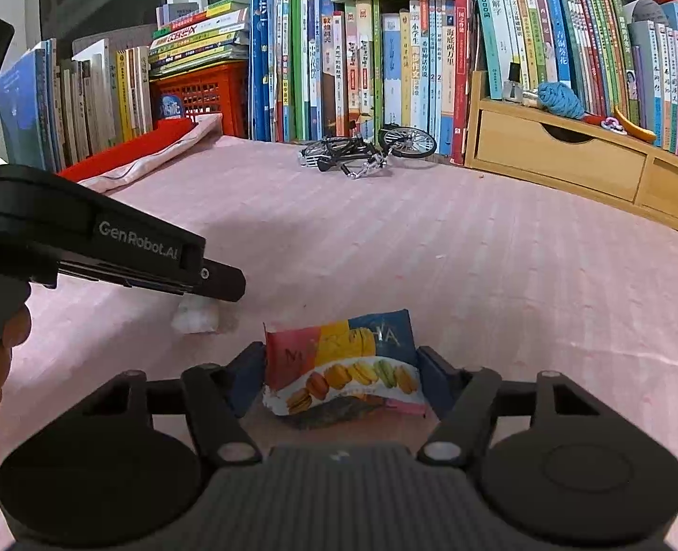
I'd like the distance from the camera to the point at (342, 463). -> 5.3 centimetres
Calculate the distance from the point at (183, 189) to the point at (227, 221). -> 11.9 centimetres
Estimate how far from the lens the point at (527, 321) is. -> 19.4 centimetres
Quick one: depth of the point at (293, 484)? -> 4.8 centimetres
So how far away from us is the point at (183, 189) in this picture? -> 38.0 centimetres
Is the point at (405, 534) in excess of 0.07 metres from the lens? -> no
